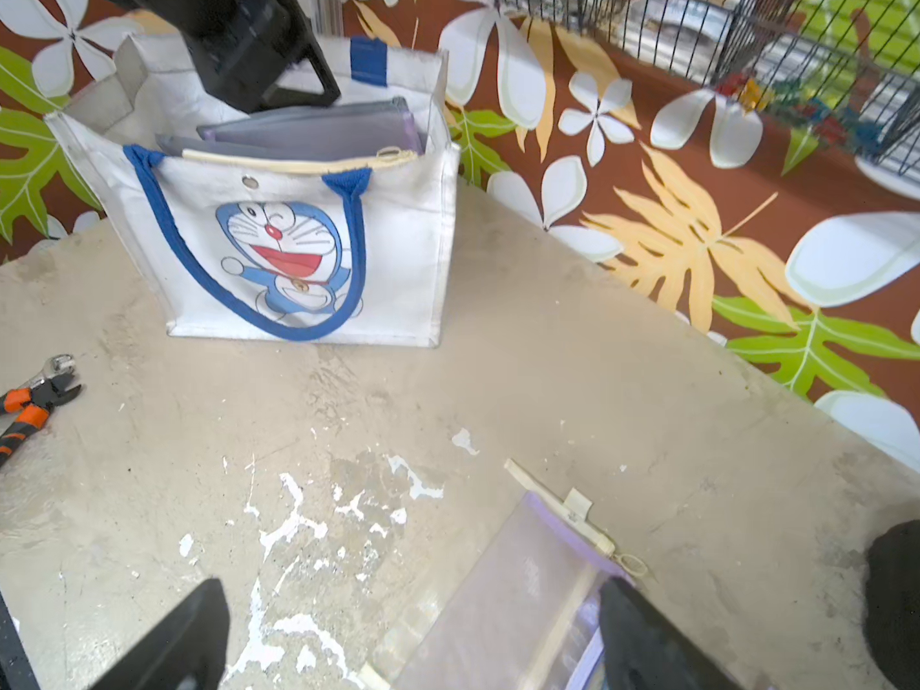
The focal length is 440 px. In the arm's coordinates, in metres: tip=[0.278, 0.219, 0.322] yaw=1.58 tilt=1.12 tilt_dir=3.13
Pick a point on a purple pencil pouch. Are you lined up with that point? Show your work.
Purple pencil pouch: pixel (506, 627)
Spot straight below the gripper: (392, 683)
Error right in the image ≈ 0.094 m
Error up in the image ≈ 0.037 m
Image right, in the arm's axes = (cos(yaw), sin(yaw)) = (cos(1.58), sin(1.58)) = (-0.009, 1.000)
Image up, in the arm's axes = (-sin(yaw), cos(yaw)) = (-1.000, -0.009)
Move = error right × image right + error up × image up = 0.094 × (-0.009, 1.000) + 0.037 × (-1.000, -0.009) = (-0.038, 0.094) m
Target = tip + move = (0.278, 0.219) + (-0.038, 0.094) = (0.240, 0.313) m
Length of the move = √((-0.038)² + 0.094²) = 0.101 m
Lined up (within 0.02 m)? 0.101 ≥ 0.02, so no
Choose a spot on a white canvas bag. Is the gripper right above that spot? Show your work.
White canvas bag: pixel (305, 252)
Spot straight below the gripper: (392, 683)
Error right in the image ≈ -0.094 m
Error up in the image ≈ 0.302 m
Image right, in the arm's axes = (cos(yaw), sin(yaw)) = (cos(1.58), sin(1.58)) = (-0.009, 1.000)
Image up, in the arm's axes = (-sin(yaw), cos(yaw)) = (-1.000, -0.009)
Move = error right × image right + error up × image up = -0.094 × (-0.009, 1.000) + 0.302 × (-1.000, -0.009) = (-0.301, -0.097) m
Target = tip + move = (0.278, 0.219) + (-0.301, -0.097) = (-0.023, 0.122) m
Length of the move = √((-0.301)² + (-0.097)²) = 0.316 m
Lined up (within 0.02 m)? 0.316 ≥ 0.02, so no
